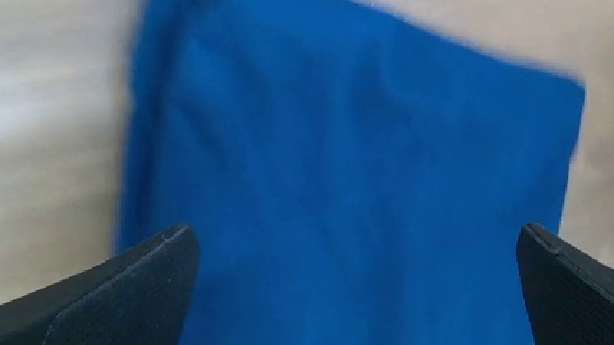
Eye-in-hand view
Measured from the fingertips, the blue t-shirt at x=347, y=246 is 115 millimetres away.
